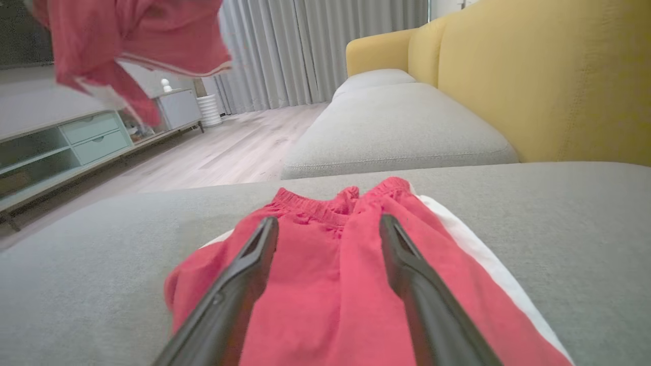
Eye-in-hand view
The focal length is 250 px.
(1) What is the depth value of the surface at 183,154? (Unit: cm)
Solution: ~219.6 centimeters
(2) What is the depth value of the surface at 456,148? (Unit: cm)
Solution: ~54.2 centimeters
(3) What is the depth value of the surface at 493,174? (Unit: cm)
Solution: ~34.4 centimeters
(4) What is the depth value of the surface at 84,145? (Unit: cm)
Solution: ~170.1 centimeters
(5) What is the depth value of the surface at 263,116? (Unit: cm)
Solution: ~323.4 centimeters
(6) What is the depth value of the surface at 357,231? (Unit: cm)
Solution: ~19.6 centimeters
